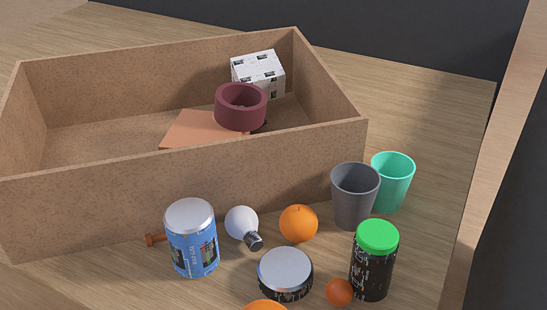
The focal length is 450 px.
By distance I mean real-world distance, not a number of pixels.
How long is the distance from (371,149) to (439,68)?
16.50 inches

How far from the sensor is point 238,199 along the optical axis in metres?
0.774

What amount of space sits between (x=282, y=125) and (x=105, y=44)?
2.297 feet

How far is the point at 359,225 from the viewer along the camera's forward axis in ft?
2.040

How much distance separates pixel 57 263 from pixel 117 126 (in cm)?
38.6

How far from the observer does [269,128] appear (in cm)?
101.4

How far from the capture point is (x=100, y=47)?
1.372 m

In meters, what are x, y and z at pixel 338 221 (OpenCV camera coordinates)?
(0.111, 0.113, 0.770)

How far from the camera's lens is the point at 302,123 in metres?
1.028

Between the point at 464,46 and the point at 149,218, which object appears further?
the point at 464,46

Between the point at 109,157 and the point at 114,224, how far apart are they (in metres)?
0.249

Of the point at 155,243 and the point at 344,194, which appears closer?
the point at 344,194

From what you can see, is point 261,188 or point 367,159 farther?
point 367,159

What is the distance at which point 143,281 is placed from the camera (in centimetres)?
70.1

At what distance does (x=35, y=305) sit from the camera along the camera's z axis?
1.400 m

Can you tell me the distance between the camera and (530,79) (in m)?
2.456

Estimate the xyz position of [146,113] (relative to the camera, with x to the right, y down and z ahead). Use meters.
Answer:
(-0.299, -0.098, 1.069)

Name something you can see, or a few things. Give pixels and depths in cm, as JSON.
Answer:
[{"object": "cup", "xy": [351, 203], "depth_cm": 72.1}, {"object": "ball", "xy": [338, 292], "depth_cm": 63.8}, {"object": "can", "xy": [285, 274], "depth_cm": 66.5}]
